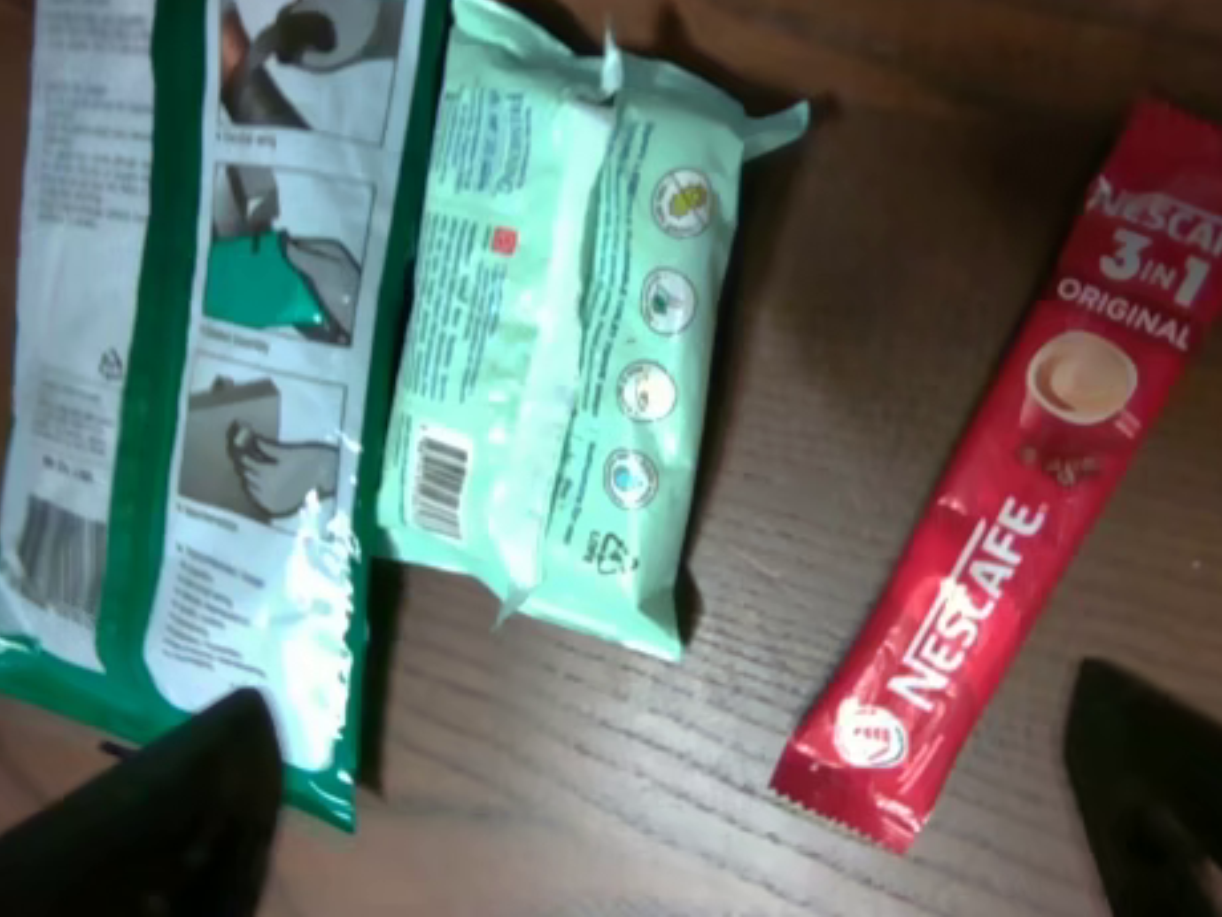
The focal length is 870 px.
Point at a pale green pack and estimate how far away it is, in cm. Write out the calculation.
Position in the image: (556, 368)
Opposite edges: (502, 599), (631, 56)
Apparent size = sqrt((631 - 502)**2 + (599 - 56)**2) = 558 px
Physical size ~ 12.3 cm
Distance from the camera = focal length * physical size / apparent size = 870 * 12.3 / 558 = 19.2 cm
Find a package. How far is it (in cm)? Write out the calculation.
Position in the image: (1199, 195)
Opposite edges: (967, 431), (1101, 508)
Apparent size = sqrt((1101 - 967)**2 + (508 - 431)**2) = 155 px
Physical size ~ 2.8 cm
Distance from the camera = focal length * physical size / apparent size = 870 * 2.8 / 155 = 15.7 cm
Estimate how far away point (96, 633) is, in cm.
23.9
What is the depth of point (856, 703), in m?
0.180
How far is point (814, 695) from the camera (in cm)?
19.3
